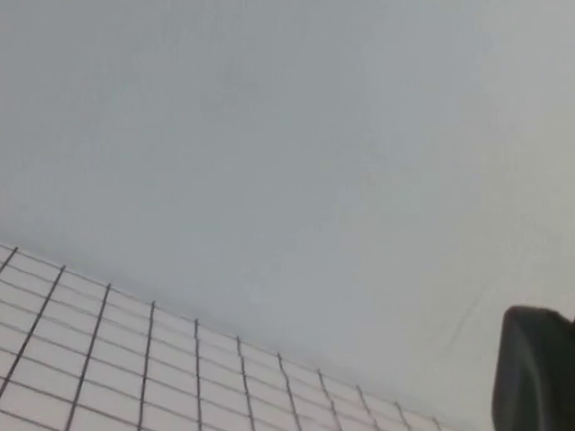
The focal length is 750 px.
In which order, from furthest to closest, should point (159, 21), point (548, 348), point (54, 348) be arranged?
point (159, 21), point (54, 348), point (548, 348)

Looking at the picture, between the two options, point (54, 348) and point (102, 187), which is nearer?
point (54, 348)

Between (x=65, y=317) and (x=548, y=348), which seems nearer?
(x=548, y=348)

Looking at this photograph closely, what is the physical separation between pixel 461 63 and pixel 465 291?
0.241 m

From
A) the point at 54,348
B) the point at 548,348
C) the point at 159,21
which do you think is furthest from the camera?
the point at 159,21

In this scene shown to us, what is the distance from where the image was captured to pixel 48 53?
711 millimetres

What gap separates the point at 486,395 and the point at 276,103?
0.400 m

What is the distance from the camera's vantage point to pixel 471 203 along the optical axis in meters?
0.791

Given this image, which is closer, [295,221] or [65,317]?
[65,317]

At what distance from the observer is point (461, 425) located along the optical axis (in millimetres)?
849

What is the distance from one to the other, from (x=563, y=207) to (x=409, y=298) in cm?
18.7

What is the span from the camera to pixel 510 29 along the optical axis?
75.1 cm

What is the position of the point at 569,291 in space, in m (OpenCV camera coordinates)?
(0.303, 0.081, 0.826)

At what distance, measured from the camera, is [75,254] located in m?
0.761

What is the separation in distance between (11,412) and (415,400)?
0.483 m

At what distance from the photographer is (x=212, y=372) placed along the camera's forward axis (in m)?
0.681

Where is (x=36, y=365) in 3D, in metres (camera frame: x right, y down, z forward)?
(-0.183, 0.109, 0.554)

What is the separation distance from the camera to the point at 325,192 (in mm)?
773

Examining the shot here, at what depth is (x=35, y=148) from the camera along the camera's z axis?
0.732m

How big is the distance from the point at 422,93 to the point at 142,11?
28.5 centimetres

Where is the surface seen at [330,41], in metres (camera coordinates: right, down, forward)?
(0.041, -0.169, 0.736)

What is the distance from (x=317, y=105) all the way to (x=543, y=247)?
11.27 inches

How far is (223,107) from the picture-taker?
741mm
